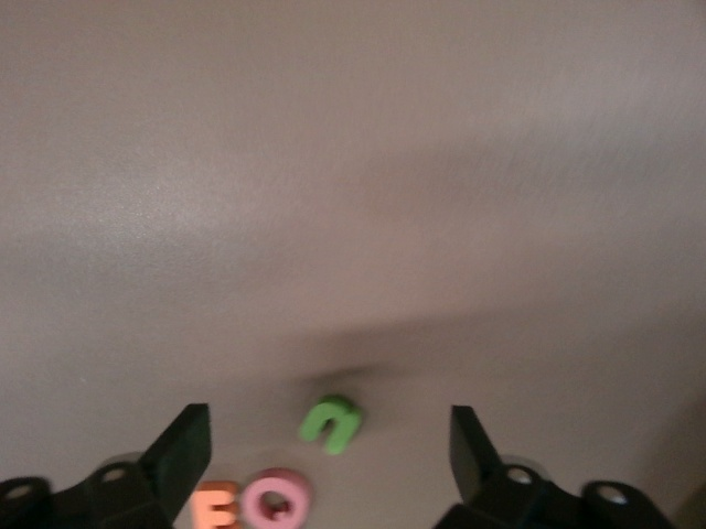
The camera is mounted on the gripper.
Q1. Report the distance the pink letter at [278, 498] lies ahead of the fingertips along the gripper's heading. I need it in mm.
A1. Something like 54 mm.

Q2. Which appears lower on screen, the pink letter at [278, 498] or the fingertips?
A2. In the image, the pink letter at [278, 498] appears lower than the fingertips.

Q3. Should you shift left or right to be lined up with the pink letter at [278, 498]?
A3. Going by the photo, left.

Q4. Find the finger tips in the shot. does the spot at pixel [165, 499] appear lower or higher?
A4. The spot at pixel [165, 499] is lower in the shot.

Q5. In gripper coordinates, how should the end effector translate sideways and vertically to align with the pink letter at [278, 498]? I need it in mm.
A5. The sideways and vertical offset from the gripper's axis to the pink letter at [278, 498] is 31 mm to the left and 64 mm down.

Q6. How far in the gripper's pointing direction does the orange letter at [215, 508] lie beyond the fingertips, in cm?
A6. Around 5 cm forward.

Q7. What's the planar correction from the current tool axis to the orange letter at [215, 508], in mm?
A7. Move 63 mm to the left and 67 mm down.

